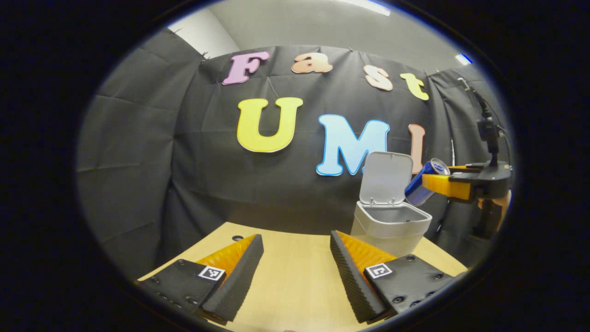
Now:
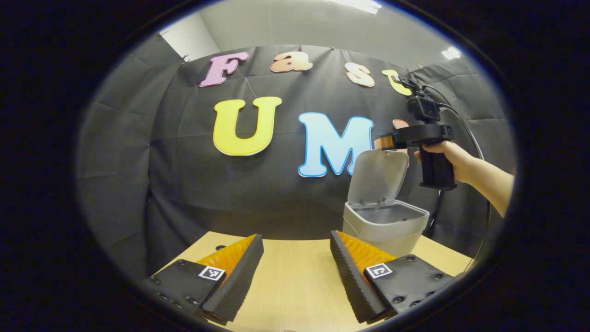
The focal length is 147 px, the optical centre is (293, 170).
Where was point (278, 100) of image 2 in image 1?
[300, 101]
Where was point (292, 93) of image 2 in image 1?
[312, 95]
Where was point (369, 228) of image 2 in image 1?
[376, 226]
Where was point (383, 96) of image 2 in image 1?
[400, 100]
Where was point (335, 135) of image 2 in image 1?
[353, 137]
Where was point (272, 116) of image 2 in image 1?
[294, 117]
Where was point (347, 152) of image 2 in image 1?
[363, 154]
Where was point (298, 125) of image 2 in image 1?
[318, 126]
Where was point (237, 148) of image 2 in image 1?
[259, 145]
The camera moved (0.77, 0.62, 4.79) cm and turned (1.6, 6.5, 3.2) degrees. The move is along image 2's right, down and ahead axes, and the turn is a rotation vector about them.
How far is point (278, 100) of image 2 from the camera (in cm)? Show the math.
In image 1: (300, 101)
Lens distortion: too large to triangulate
Depth ≈ 67.5 cm
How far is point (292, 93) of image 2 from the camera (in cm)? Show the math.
In image 1: (312, 95)
Lens distortion: too large to triangulate
Depth ≈ 69.5 cm
